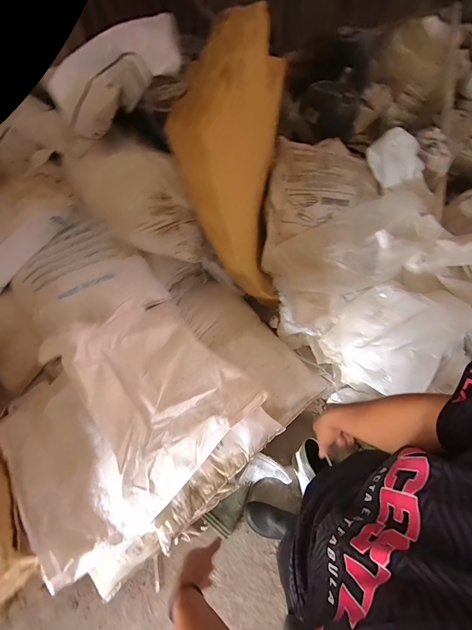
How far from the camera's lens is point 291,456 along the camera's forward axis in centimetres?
132.2

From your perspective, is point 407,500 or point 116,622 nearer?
point 407,500

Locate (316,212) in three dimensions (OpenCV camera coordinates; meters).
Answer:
(0.381, -0.480, 1.413)

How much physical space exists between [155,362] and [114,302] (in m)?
0.418

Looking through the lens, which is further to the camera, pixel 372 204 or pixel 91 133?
pixel 372 204

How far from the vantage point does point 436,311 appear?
1.101m

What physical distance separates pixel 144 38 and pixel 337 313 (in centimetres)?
121.3

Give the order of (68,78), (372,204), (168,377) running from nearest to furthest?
(168,377)
(68,78)
(372,204)

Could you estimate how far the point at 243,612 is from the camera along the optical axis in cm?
103.7

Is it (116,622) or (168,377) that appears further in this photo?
(116,622)

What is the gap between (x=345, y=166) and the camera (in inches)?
56.95

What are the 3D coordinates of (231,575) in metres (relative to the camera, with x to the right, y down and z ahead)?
(-0.018, 0.989, 1.102)

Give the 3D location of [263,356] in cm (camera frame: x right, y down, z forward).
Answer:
(12.1, 18.7, 130.4)

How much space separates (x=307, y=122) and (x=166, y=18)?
0.926 meters

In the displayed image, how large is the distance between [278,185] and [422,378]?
105.2 cm

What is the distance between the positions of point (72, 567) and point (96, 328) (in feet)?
2.245

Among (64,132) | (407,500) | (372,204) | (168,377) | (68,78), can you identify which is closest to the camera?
(407,500)

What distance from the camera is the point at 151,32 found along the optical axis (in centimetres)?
98.7

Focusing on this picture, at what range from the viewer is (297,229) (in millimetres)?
1416

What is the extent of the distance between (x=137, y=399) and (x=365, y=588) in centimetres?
69.0

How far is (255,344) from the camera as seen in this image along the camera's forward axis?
52.15 inches

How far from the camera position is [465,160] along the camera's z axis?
195.4 centimetres

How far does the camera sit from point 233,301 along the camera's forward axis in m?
1.512
